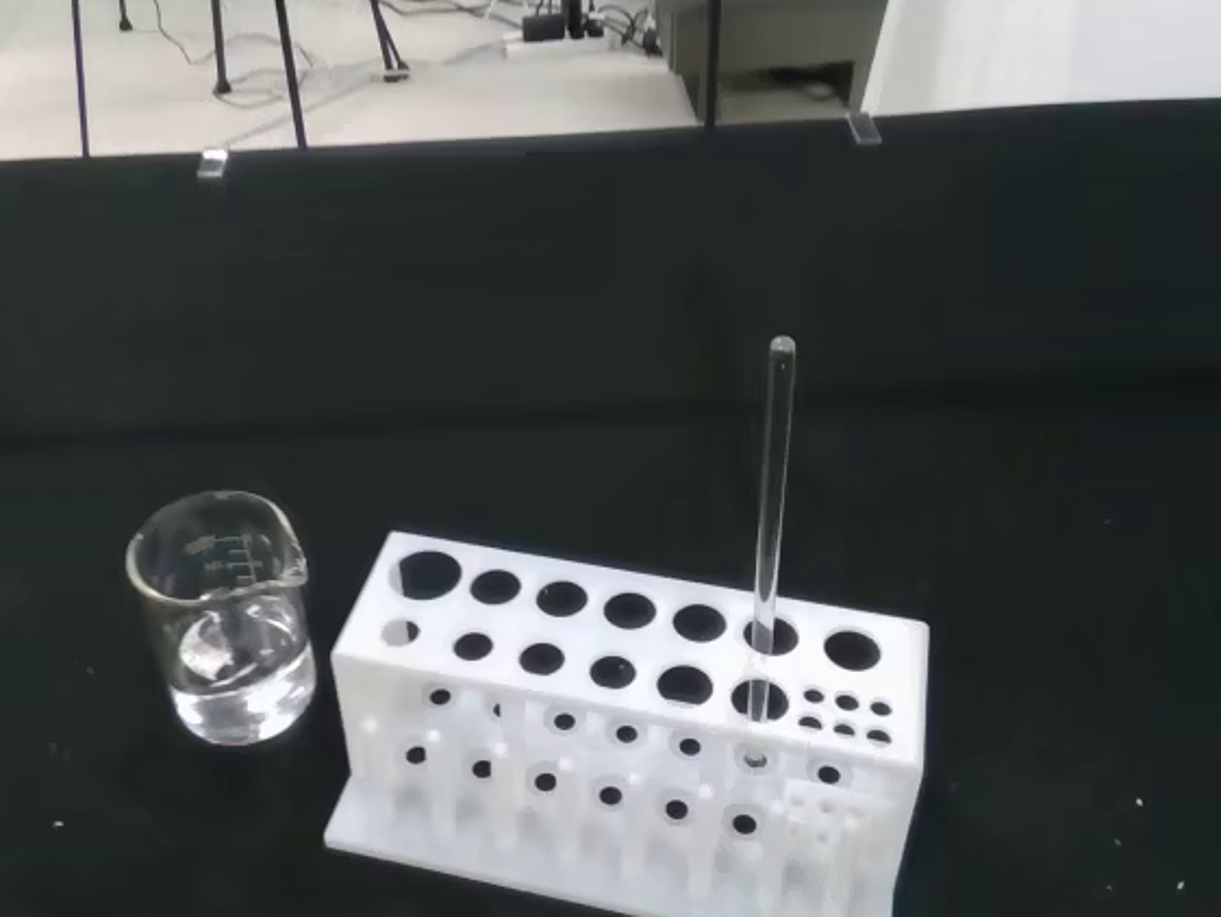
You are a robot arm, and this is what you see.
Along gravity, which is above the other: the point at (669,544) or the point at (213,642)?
Of the point at (669,544) and the point at (213,642), the point at (213,642) is higher.
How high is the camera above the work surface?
The camera is 0.499 m above the work surface.
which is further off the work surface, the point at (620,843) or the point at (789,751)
Of the point at (620,843) and the point at (789,751), the point at (789,751) is higher.
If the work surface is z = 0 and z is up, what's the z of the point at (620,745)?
The point at (620,745) is 0.066 m above the work surface.
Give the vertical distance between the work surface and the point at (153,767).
Relative to the work surface, the height of the point at (153,767) is 0.000 m.
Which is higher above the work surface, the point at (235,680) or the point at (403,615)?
Of the point at (235,680) and the point at (403,615), the point at (403,615) is higher.
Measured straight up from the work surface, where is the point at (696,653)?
Relative to the work surface, the height of the point at (696,653) is 0.089 m.
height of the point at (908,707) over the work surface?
The point at (908,707) is 0.090 m above the work surface.
